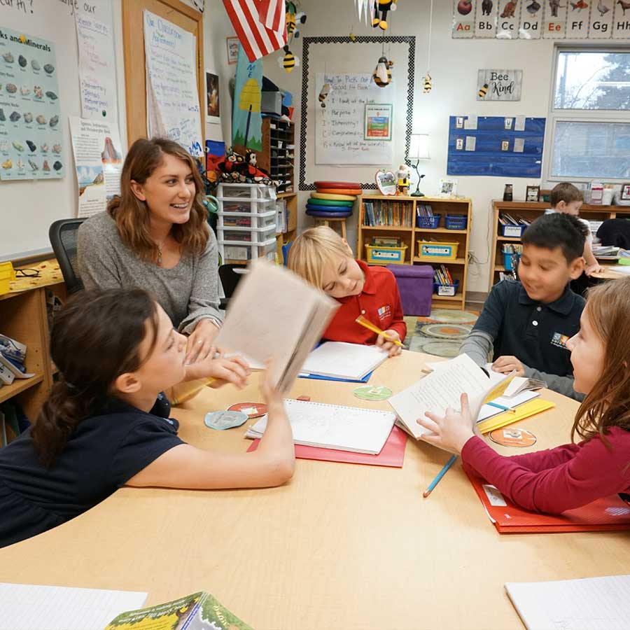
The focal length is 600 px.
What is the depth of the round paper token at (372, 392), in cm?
149.6
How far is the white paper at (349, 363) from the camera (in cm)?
174.2
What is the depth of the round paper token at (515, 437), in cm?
125.6
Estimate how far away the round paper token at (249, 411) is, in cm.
138.5
